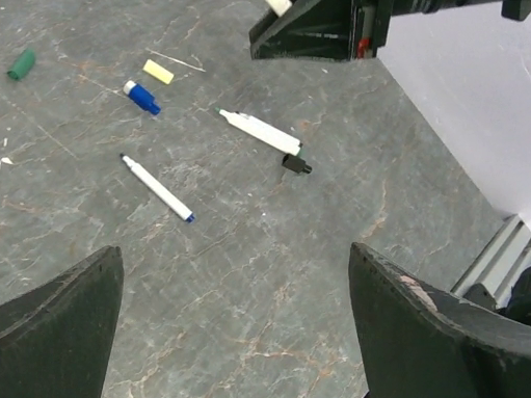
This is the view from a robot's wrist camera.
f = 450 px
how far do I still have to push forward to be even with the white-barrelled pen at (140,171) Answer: Around 19 centimeters to go.
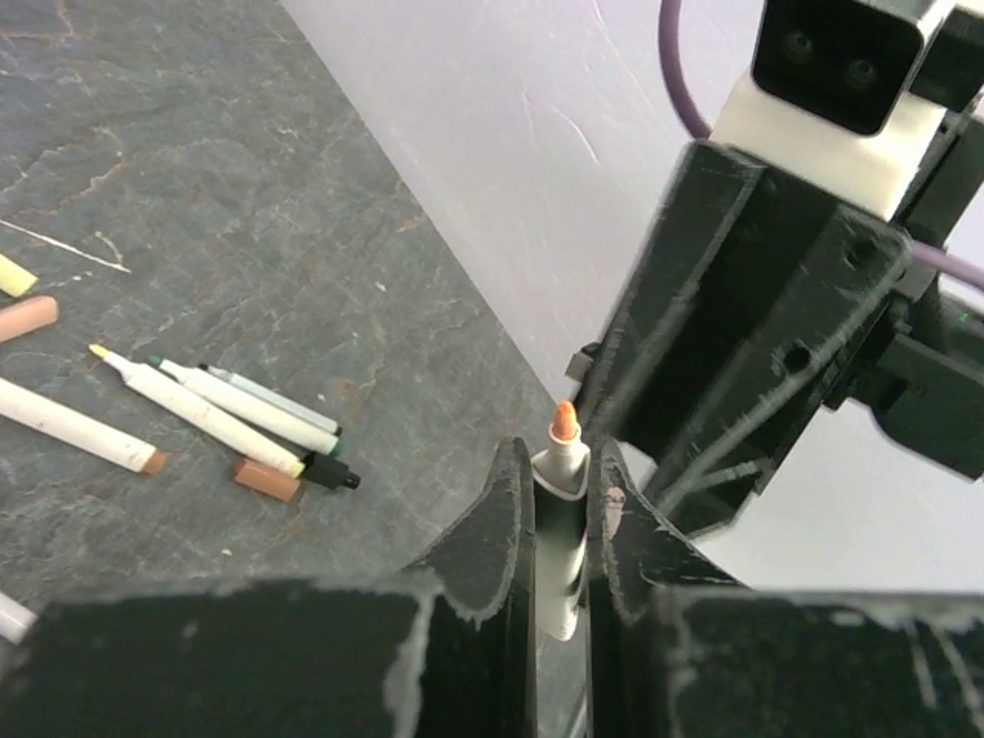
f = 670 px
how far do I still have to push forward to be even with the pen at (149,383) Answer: Around 11 centimeters to go.
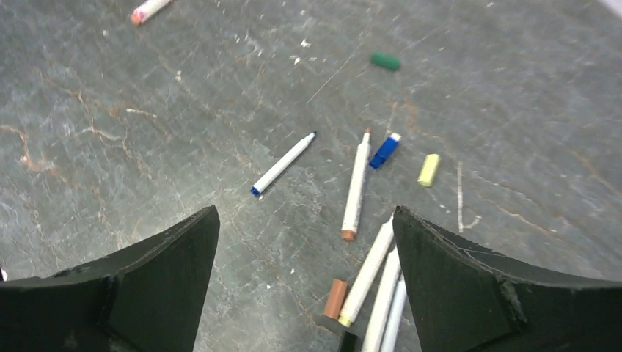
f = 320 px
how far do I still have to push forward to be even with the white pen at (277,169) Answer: Around 11 centimeters to go.
